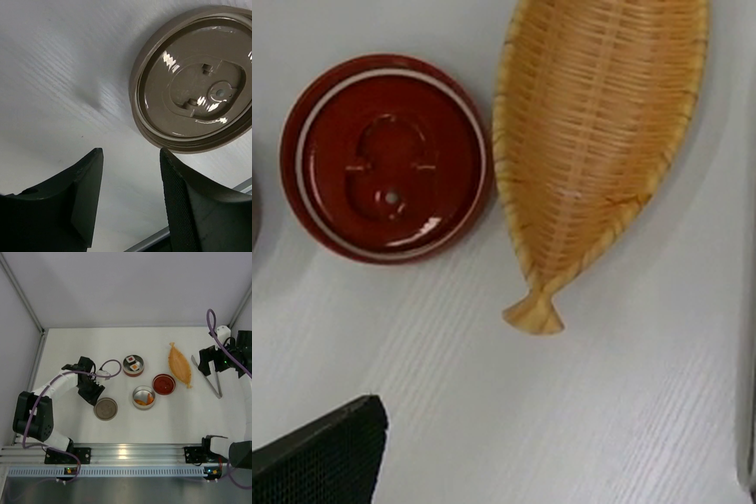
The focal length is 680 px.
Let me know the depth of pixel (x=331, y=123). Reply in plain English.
The z-distance from the camera to pixel (x=331, y=123) is 40.7 cm.
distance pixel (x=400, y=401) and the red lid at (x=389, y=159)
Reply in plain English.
Pixel (x=400, y=401) and the red lid at (x=389, y=159) sit about 13.9 cm from each other.
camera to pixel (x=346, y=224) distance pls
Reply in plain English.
The z-distance from the camera to pixel (x=346, y=224) is 40.3 cm.
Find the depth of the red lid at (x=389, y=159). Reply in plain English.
From the viewpoint of this photo, the red lid at (x=389, y=159) is 40.5 cm away.
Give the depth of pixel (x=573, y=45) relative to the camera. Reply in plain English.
The camera is separated from pixel (x=573, y=45) by 39.4 cm.
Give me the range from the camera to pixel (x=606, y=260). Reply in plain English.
Pixel (x=606, y=260) lies at roughly 39.2 cm from the camera.
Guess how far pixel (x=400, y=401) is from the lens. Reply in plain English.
The camera depth at pixel (x=400, y=401) is 40.2 cm.
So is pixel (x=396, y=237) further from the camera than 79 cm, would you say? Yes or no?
No.
